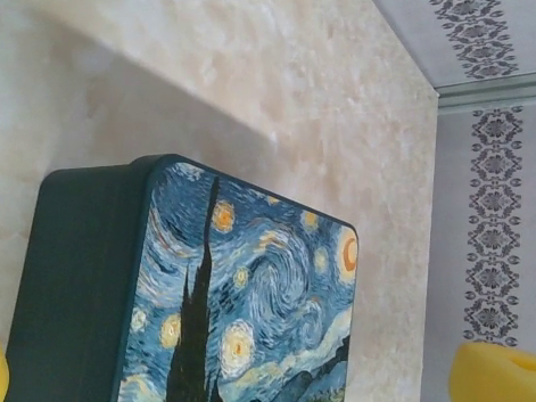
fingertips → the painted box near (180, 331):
67 millimeters
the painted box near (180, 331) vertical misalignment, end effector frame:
down 39 millimeters
